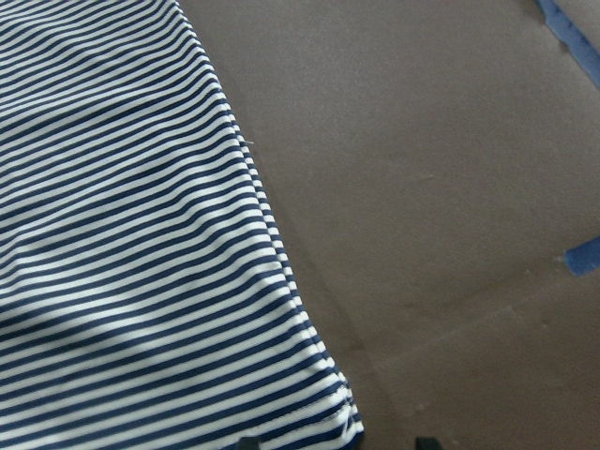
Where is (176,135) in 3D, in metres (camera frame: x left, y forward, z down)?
(0.059, 0.207, -0.042)

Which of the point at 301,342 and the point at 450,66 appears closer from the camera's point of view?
the point at 301,342

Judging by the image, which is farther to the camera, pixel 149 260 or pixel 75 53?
pixel 75 53

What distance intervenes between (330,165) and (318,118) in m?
0.03

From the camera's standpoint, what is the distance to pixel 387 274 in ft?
0.57

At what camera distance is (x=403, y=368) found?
0.532ft

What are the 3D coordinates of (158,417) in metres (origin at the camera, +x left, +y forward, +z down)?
(0.055, 0.168, 0.075)

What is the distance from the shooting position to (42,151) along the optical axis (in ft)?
0.72

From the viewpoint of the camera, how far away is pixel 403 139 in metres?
0.19

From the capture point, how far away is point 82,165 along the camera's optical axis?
212mm

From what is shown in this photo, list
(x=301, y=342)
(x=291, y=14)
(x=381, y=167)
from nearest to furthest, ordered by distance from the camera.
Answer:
(x=301, y=342) < (x=381, y=167) < (x=291, y=14)

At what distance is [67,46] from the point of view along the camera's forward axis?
0.24 metres

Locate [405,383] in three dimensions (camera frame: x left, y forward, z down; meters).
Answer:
(-0.039, 0.161, 0.059)

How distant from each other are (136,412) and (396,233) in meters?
0.12

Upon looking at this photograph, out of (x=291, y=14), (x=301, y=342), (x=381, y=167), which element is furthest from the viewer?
(x=291, y=14)

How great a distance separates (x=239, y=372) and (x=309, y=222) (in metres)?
0.07

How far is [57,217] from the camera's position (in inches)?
7.98

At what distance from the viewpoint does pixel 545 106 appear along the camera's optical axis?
0.613 ft

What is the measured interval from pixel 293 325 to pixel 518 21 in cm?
17.4

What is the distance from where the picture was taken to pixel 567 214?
171 millimetres

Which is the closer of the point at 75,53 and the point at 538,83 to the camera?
the point at 538,83

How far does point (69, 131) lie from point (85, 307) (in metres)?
0.09

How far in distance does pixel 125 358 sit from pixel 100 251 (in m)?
0.05
